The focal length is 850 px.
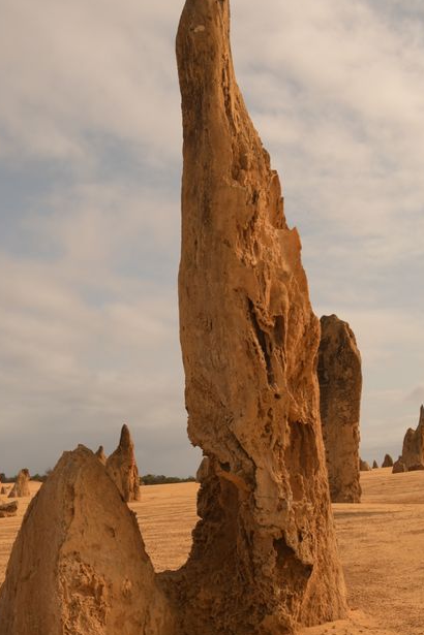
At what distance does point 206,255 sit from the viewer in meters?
5.92

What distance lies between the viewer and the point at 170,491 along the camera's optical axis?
27188 millimetres

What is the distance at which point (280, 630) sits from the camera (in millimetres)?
5674

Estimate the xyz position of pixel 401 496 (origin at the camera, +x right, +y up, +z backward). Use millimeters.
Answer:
(4174, -3933, -18658)

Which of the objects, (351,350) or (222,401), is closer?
(222,401)

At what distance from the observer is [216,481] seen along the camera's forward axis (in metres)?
6.60

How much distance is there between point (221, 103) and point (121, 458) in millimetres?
16611

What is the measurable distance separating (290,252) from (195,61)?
1.53 m

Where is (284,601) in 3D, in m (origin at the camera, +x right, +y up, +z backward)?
(0.50, -1.95, -5.76)

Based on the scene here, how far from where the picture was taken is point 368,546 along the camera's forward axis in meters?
9.35

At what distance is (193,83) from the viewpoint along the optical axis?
6.25 meters

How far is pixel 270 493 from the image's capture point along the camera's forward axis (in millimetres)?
5705

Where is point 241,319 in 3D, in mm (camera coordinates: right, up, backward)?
(198, -16, -5768)

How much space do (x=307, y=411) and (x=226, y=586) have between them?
1403 millimetres

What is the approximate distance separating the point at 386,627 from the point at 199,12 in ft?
15.0

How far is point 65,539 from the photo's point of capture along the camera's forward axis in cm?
533

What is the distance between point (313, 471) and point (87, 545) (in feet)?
5.91

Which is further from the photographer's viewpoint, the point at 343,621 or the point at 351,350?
the point at 351,350

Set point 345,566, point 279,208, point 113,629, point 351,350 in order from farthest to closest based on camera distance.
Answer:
point 351,350
point 345,566
point 279,208
point 113,629

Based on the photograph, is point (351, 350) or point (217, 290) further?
point (351, 350)

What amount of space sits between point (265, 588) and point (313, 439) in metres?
1.17

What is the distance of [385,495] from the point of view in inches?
772

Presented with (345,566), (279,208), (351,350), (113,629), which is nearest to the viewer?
(113,629)
